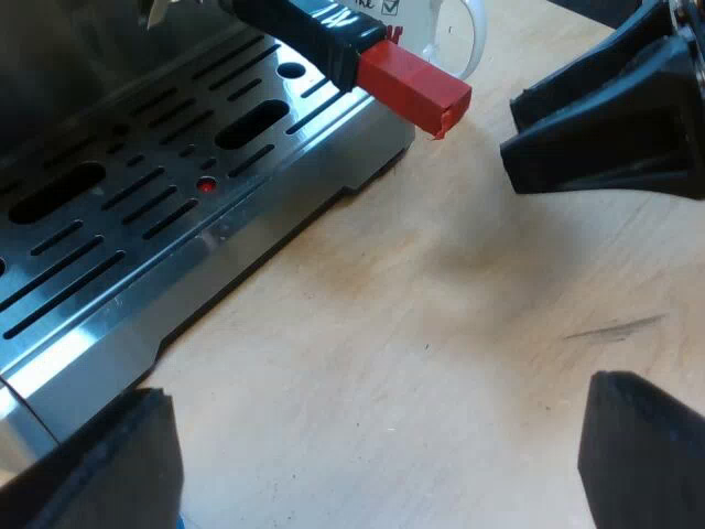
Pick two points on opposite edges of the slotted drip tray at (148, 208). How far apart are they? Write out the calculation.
Real size ≈ 13.2 cm
Edges: (90, 117), (233, 283)
Size in the image = √((233 − 90)² + (283 − 117)²) = 219 px
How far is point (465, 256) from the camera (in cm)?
42.7
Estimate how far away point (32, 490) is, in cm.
8.3
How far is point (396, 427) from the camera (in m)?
0.349
